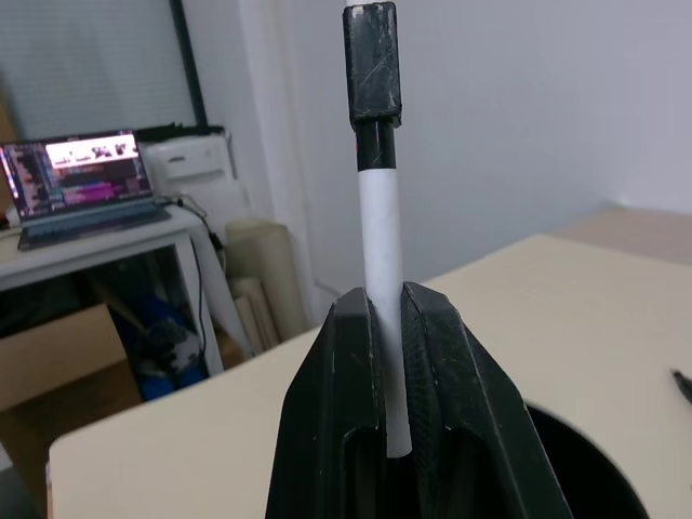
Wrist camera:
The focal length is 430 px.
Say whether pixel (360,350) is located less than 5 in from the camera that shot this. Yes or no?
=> Yes
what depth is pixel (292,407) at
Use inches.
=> It's roughly 2.5 in from the lens.
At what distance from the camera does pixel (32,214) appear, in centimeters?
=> Roughly 102.9 cm.
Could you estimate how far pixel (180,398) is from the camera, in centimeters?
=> Maybe 34.2 cm.
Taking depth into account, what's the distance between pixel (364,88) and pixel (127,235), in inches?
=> I'd say 38.6 in.
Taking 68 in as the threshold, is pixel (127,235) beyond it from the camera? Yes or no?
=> No
